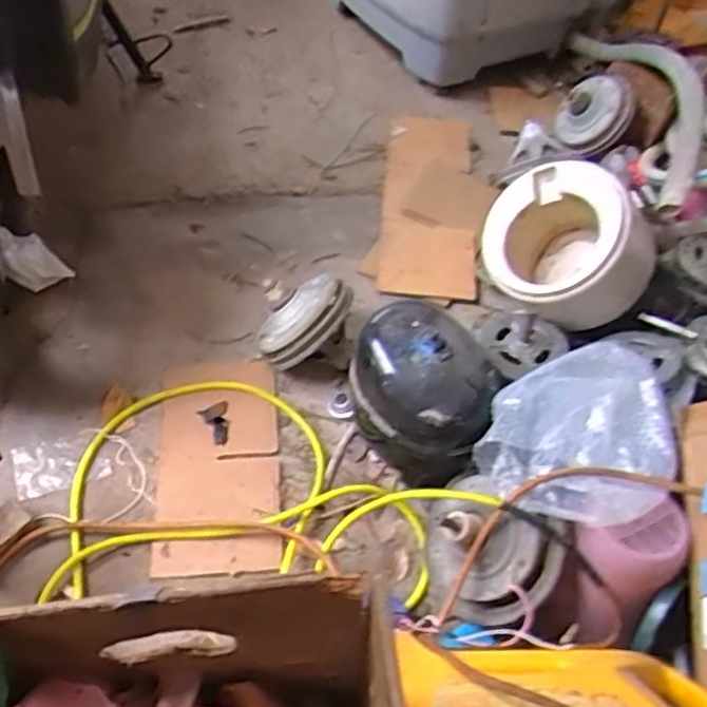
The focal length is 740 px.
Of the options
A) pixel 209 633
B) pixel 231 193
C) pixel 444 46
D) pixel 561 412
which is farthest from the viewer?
pixel 444 46

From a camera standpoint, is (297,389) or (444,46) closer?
(297,389)

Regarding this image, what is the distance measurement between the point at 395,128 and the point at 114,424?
0.771 m

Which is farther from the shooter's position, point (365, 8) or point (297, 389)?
point (365, 8)

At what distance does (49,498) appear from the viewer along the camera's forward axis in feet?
2.730

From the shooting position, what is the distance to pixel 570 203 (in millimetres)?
949

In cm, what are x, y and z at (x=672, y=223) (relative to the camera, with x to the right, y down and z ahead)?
(50.3, -20.5, 115.9)

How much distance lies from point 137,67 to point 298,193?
1.271 feet

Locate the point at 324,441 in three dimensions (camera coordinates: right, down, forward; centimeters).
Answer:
(-3.7, 11.1, 92.6)

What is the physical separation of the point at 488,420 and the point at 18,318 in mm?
624

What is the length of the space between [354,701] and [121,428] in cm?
47.3

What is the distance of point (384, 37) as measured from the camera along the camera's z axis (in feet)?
4.727

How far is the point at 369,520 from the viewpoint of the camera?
2.808ft

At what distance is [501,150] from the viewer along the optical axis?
4.579 ft

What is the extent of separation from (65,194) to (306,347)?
0.483 metres

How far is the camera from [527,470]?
2.532 feet

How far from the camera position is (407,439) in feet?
2.624

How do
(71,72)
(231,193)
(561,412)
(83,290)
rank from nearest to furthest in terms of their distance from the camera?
(561,412) → (71,72) → (83,290) → (231,193)

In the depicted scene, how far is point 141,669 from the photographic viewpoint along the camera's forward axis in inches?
19.24

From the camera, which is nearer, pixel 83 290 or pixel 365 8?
pixel 83 290

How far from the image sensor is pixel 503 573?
73.7 centimetres

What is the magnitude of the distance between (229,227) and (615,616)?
0.778m

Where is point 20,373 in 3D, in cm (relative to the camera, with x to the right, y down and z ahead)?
(-42.2, 2.5, 93.2)
